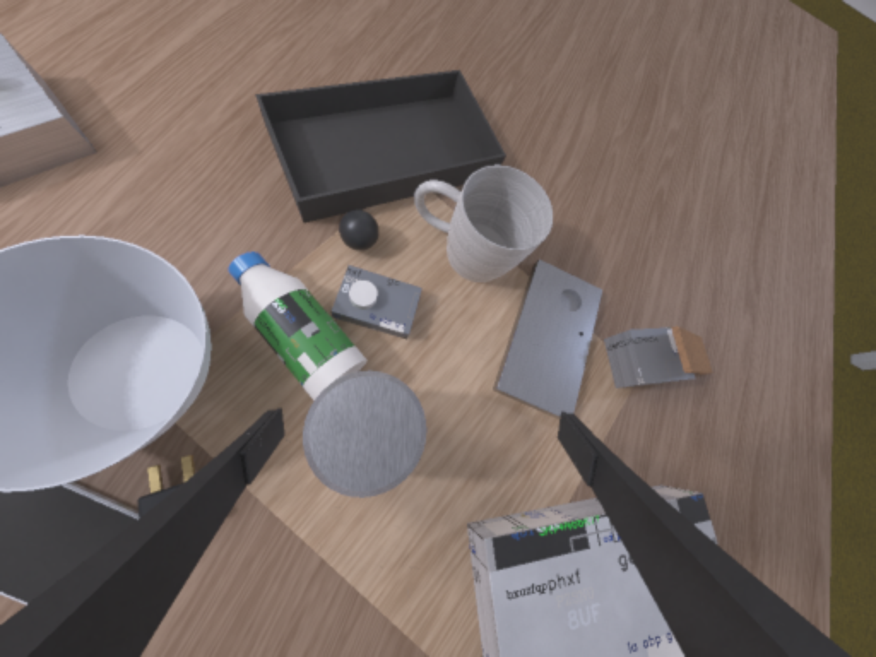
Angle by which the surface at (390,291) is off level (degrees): 0 degrees
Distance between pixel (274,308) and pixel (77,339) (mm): 161 mm
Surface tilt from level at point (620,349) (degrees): 90 degrees
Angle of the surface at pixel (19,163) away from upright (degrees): 0 degrees
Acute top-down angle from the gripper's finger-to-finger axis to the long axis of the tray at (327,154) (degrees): 25 degrees
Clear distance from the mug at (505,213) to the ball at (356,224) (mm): 42 mm
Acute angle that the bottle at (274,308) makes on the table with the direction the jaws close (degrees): 47 degrees
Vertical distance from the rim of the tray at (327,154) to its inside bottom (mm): 32 mm
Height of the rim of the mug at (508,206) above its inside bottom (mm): 82 mm
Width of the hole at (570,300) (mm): 27 mm
